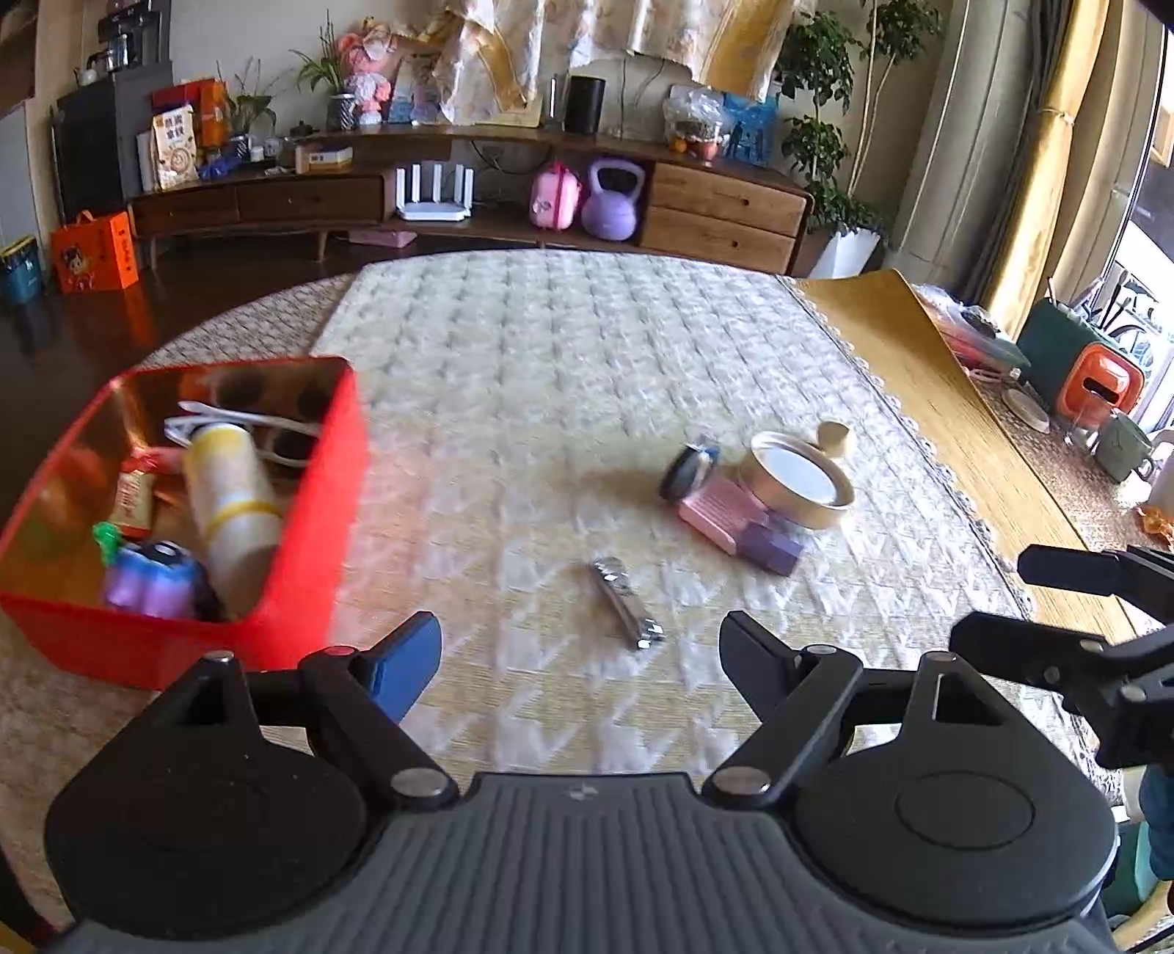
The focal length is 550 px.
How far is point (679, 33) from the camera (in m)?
1.247
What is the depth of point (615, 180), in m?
1.536
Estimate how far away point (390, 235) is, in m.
1.767
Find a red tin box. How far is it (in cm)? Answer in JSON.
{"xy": [294, 610], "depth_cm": 19.1}
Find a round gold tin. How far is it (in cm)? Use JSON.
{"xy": [797, 481], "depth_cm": 31.8}
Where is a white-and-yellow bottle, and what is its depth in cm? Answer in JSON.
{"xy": [232, 507], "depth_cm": 20.9}
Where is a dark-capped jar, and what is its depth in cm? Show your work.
Position in the image: (690, 470)
Edge pixels: (666, 501), (708, 444)
Apparent span = √((708 − 666)² + (501 − 444)²) = 71 px
Actual span ≈ 4.1 cm
Depth = focal length × actual span / apparent span = 550 × 4.1 / 71 = 31.8 cm
